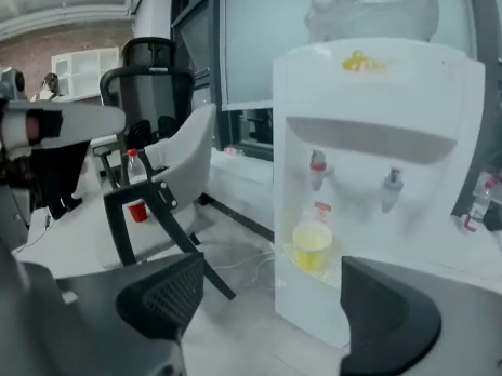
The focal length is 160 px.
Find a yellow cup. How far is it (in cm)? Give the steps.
Position in the image: (313, 240)
Edges: (294, 246), (329, 246)
Apparent span = 329 - 294 = 35 px
True span ~ 6.6 cm
Depth = focal length * true span / apparent span = 160 * 6.6 / 35 = 30.2 cm
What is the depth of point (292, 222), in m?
0.36
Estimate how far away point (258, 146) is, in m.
1.35
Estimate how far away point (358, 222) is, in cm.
27.4
